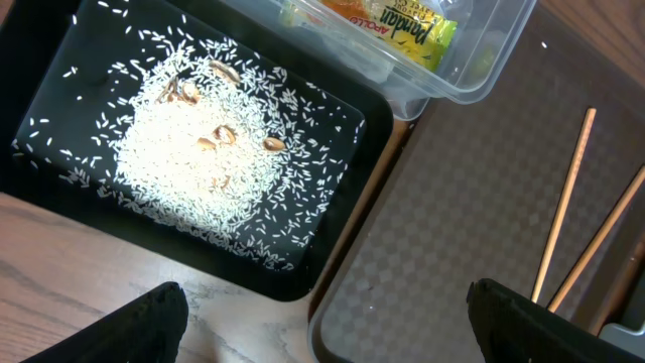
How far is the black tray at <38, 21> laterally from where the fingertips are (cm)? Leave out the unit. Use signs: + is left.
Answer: 20.4
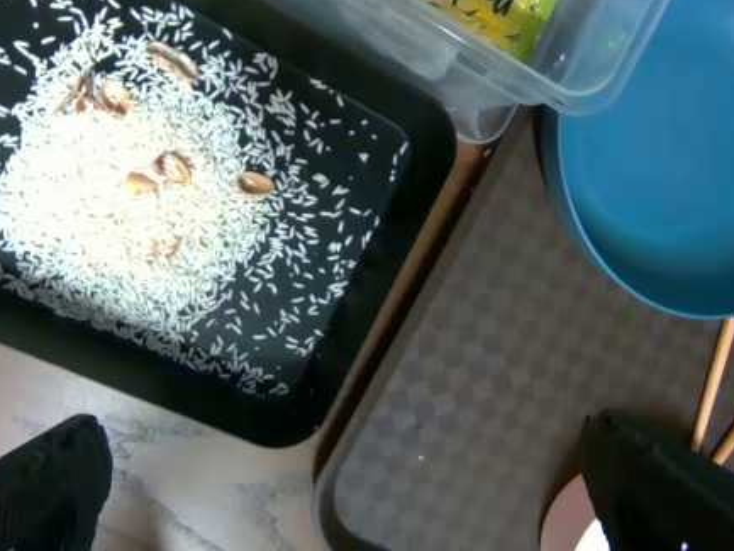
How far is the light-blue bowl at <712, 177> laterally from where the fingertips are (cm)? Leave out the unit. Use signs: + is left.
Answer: -23.2
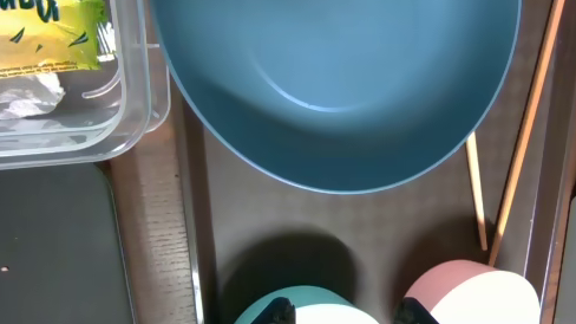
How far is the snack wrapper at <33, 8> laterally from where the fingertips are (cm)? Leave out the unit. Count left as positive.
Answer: 12.5
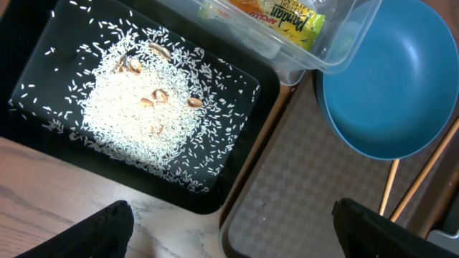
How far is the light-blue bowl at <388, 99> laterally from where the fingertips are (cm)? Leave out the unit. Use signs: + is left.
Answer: -23.2
